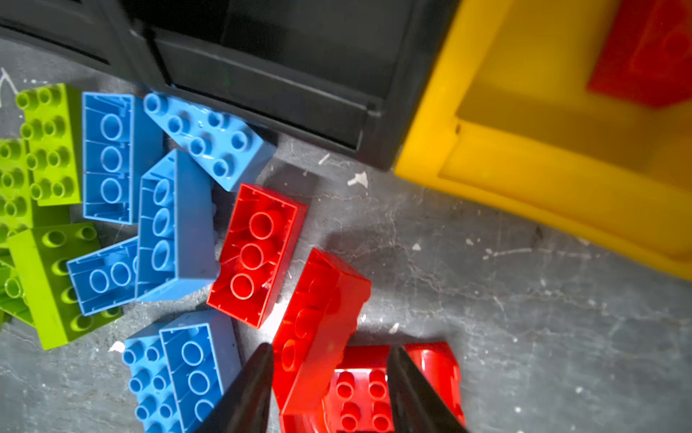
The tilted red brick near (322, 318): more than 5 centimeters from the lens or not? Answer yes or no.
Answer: Yes.
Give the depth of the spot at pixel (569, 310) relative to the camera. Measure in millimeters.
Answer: 121 millimeters.
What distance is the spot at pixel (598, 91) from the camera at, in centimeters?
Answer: 10.9 centimeters.
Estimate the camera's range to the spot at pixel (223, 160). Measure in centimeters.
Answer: 12.0 centimeters.
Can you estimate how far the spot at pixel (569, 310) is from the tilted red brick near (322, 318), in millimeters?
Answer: 126 millimeters.
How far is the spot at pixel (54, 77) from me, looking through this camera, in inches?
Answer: 6.3 inches.
